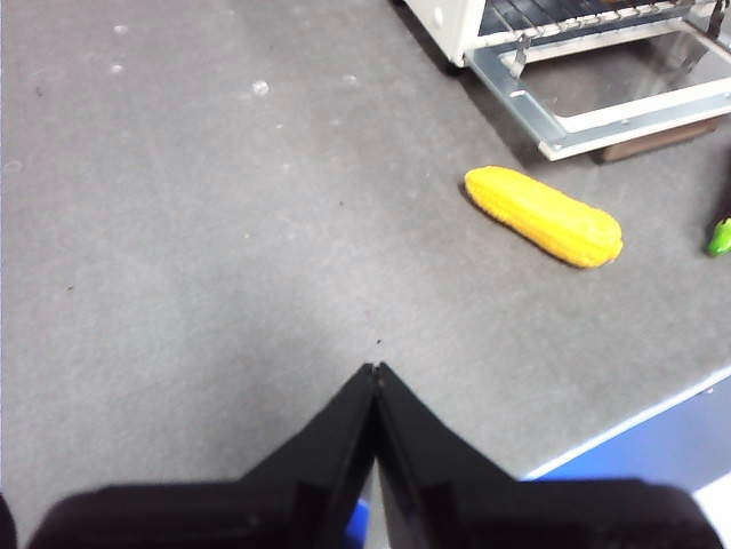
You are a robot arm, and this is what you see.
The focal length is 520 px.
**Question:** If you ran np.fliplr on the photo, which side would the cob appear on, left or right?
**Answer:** left

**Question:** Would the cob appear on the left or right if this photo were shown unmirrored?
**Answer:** right

